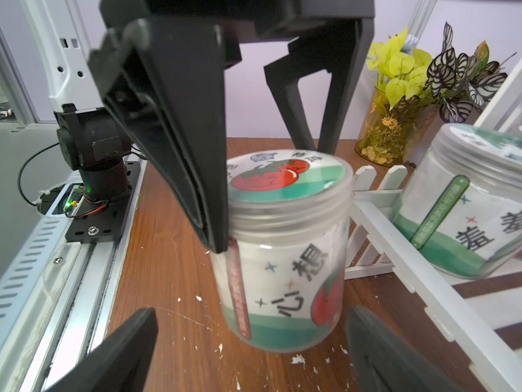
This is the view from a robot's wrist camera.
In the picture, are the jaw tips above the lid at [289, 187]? No.
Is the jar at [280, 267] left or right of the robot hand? Confirmed: right.
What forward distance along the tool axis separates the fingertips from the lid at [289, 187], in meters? Roughly 0.029 meters ahead of the tips.
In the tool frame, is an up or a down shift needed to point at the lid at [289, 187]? The gripper should go up.
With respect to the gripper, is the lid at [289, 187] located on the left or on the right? Right, I think.
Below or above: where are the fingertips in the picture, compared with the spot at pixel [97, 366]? In the picture, the fingertips are above the spot at pixel [97, 366].
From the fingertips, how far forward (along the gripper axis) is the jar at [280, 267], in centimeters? It's 1.5 centimeters.
